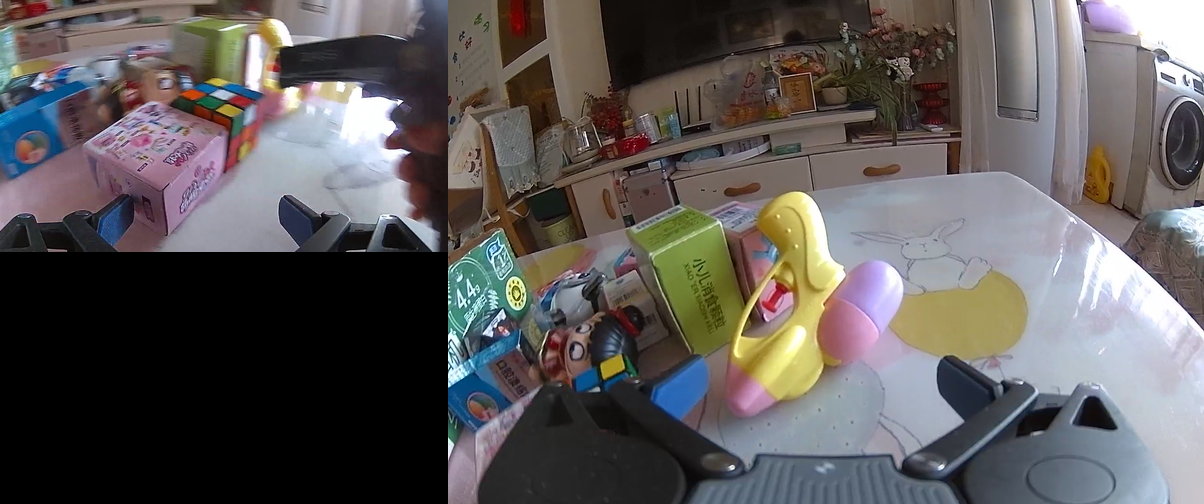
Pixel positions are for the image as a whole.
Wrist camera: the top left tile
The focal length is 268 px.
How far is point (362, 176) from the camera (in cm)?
21.5
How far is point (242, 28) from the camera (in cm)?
29.9
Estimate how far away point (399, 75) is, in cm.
12.1
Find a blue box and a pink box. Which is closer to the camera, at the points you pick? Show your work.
Blue box: pixel (32, 133), depth ≈ 19.6 cm
Pink box: pixel (158, 154), depth ≈ 16.0 cm
Depths: 16.0 < 19.6
Closer: pink box
